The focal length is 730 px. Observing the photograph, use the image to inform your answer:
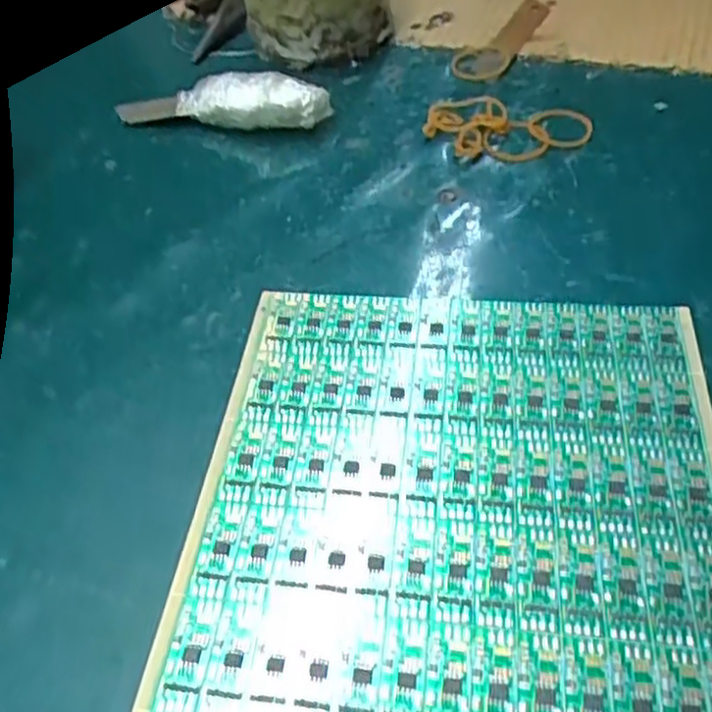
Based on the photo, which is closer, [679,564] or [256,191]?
[679,564]

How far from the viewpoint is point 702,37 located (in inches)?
23.93

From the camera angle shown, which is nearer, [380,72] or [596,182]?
[596,182]

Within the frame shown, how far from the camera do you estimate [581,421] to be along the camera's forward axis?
248 mm

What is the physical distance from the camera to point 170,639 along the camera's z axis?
0.21 metres

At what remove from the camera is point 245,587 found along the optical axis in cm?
21.8

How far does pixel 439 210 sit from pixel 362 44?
156mm

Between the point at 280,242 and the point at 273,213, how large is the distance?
0.02m

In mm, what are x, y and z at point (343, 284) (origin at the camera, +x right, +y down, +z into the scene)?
(-5, -29, 302)

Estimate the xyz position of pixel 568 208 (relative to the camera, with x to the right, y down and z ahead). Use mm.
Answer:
(94, -66, 326)

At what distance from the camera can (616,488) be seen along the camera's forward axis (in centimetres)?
23.0

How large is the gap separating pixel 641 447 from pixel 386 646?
10.5cm

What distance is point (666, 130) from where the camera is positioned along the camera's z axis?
363mm

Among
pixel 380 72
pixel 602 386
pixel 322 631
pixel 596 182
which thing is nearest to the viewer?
pixel 322 631

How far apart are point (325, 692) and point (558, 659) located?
63mm

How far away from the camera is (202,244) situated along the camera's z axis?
0.33m

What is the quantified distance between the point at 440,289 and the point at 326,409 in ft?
0.24

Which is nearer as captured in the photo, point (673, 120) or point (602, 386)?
point (602, 386)

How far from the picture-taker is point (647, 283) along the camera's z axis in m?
0.29

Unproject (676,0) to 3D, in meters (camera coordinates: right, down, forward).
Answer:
(0.246, -0.273, 0.563)

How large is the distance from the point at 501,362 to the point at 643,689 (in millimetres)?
117

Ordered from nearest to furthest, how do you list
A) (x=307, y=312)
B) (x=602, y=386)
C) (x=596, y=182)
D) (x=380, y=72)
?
1. (x=602, y=386)
2. (x=307, y=312)
3. (x=596, y=182)
4. (x=380, y=72)

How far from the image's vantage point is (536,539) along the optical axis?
0.22 metres
